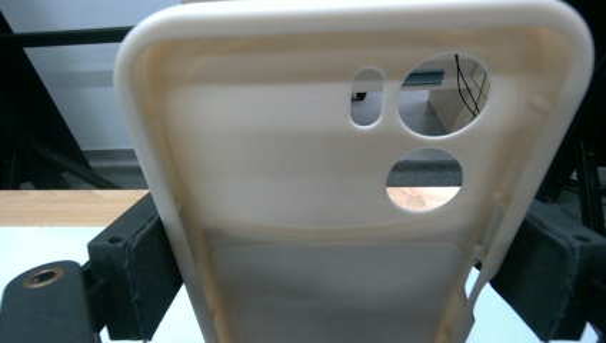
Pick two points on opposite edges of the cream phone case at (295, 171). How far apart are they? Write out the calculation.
Actual span ~ 8.3 cm
Edges: (143, 171), (545, 171)
Span in pixels = 545 - 143 = 402 px
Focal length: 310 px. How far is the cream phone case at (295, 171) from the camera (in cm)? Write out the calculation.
Distance = focal length * actual span / span in pixels = 310 * 8.3 / 402 = 6.4 cm
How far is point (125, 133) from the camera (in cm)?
155.9
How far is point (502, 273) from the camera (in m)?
0.080
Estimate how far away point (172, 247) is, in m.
0.075
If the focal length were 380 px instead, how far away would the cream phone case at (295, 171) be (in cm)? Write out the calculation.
Distance = focal length * actual span / span in pixels = 380 * 8.3 / 402 = 7.8 cm
